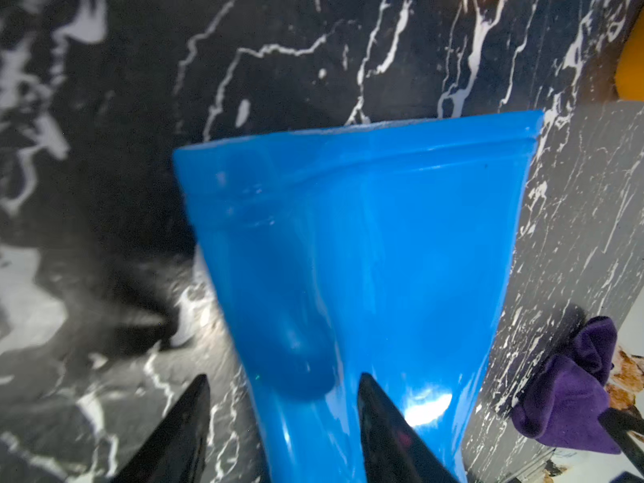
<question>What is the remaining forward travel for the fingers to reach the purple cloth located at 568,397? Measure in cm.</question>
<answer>14.9</answer>
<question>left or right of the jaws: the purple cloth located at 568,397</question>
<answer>right</answer>
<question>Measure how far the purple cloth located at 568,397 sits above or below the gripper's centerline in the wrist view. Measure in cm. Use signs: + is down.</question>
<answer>+22.6</answer>
